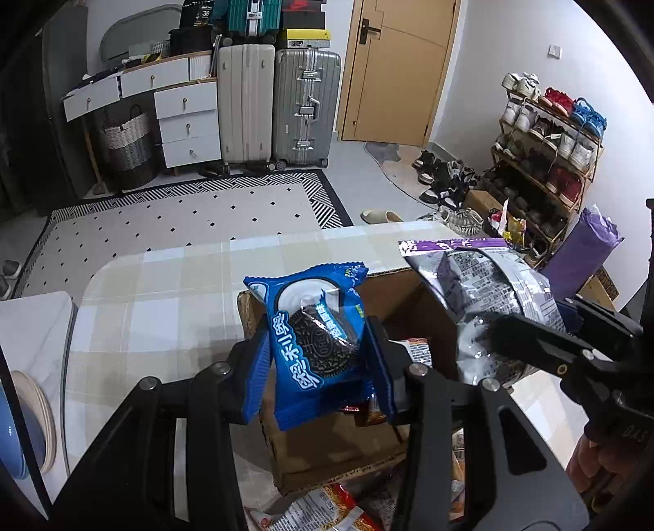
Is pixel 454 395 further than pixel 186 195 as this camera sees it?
No

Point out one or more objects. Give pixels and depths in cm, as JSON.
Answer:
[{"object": "checked tablecloth", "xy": [164, 286], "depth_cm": 30.7}, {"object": "open cardboard box", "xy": [409, 302], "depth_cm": 27.1}, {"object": "blue Oreo packet", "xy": [315, 343], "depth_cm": 10.8}]

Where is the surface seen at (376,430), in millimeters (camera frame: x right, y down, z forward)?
(57, 181, 213)

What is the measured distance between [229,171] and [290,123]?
444 mm

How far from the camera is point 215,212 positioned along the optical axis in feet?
3.587

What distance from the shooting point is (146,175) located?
1.197 meters

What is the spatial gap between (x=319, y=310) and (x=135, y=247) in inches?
44.32

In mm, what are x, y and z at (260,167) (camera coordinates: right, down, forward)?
(-353, -515, 1368)

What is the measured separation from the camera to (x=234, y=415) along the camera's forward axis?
6.0cm

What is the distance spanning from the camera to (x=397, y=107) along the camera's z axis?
182.4cm

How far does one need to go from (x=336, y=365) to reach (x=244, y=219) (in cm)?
106.1

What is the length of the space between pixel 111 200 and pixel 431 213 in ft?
6.018

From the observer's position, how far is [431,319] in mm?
248

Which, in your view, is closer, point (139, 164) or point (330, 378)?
point (330, 378)

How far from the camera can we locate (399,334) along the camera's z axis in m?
0.288

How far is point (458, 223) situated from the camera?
46.59 inches

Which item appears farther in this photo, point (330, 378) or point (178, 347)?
point (178, 347)

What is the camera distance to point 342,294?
4.88 inches
